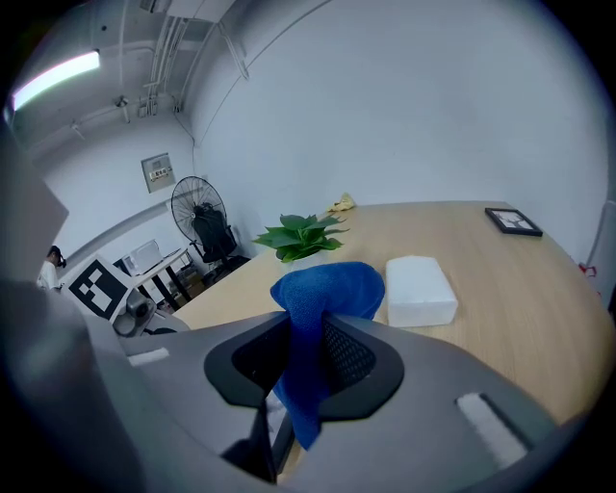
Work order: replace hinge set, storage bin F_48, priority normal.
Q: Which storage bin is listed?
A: F_48
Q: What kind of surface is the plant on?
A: It is on a light wood-coloured tabletop.
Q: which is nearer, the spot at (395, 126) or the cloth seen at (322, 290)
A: cloth seen at (322, 290)
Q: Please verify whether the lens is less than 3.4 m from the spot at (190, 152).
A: yes
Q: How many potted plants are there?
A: One plant
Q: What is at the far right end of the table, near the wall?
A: It is a small picture frame with a dark border.
